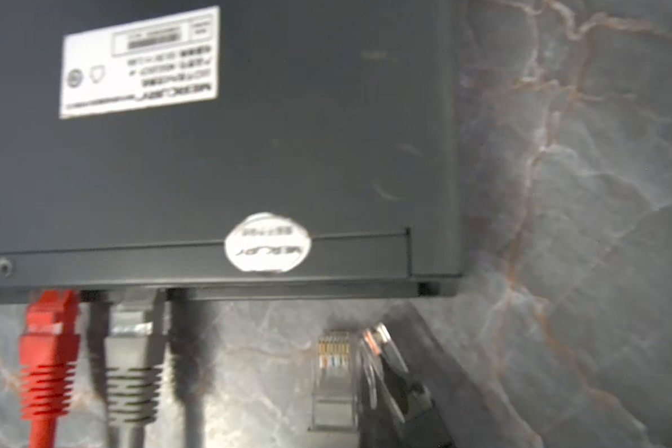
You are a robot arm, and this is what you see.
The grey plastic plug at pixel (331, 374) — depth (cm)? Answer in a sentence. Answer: The z-distance from the camera to the grey plastic plug at pixel (331, 374) is 9.6 centimetres.
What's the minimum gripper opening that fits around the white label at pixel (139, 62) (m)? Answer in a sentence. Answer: From the image, the width of the white label at pixel (139, 62) is estimated at 0.022 metres.
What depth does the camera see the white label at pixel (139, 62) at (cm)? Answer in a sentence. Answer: Looking through the camera, the white label at pixel (139, 62) is about 9.7 centimetres away.
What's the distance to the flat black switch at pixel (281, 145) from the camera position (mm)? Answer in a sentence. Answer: In camera coordinates, the flat black switch at pixel (281, 145) has a depth of 86 millimetres.
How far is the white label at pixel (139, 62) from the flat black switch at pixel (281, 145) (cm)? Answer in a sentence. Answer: distance from the white label at pixel (139, 62) to the flat black switch at pixel (281, 145) is roughly 4.5 centimetres
